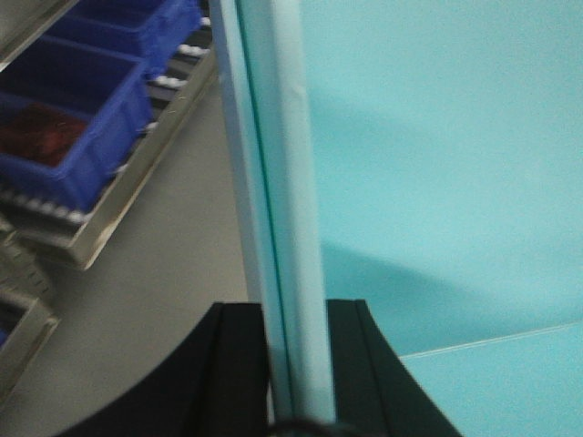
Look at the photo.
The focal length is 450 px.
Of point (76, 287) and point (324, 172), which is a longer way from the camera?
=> Point (76, 287)
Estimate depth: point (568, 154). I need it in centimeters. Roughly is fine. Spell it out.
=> Twenty-one centimetres
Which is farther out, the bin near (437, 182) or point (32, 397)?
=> Point (32, 397)
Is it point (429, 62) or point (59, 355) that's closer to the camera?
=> Point (429, 62)
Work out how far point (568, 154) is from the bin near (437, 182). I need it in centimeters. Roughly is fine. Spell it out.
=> Six centimetres
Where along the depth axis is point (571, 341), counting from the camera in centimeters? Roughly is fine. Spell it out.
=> Twenty-four centimetres
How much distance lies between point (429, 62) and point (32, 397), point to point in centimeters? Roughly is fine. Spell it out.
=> One hundred twenty-eight centimetres
